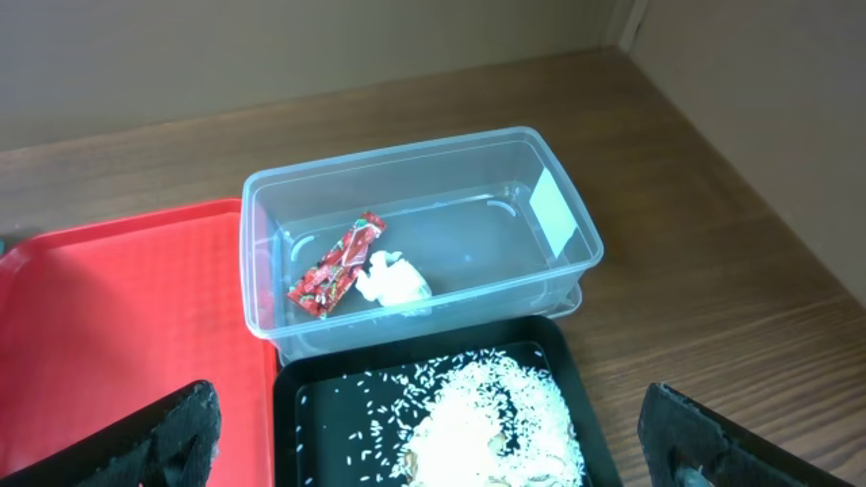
The image puts the black tray at a depth of 39.9cm.
The physical width of the red wrapper comes out to 4.0cm.
From one end to the other, the red wrapper is roughly 12.9cm.
Along the camera's viewing axis, the red wrapper is 45.6cm out.
